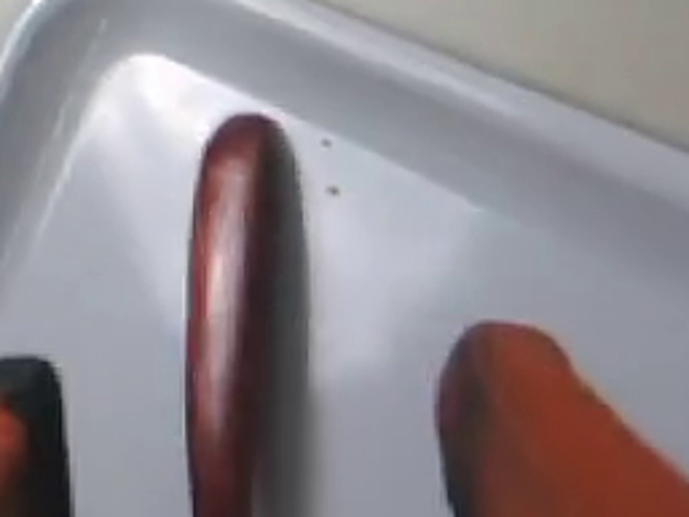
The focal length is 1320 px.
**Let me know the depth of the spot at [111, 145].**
23.3 cm

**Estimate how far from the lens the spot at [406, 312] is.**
21.0 cm

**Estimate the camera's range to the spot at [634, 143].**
18.6 cm

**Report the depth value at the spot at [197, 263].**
21.2 cm

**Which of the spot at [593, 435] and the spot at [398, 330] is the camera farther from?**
The spot at [398, 330]

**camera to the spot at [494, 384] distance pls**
10.9 cm

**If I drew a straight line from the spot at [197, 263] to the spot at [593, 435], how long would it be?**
12.0 cm

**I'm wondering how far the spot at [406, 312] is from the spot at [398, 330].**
0.3 cm

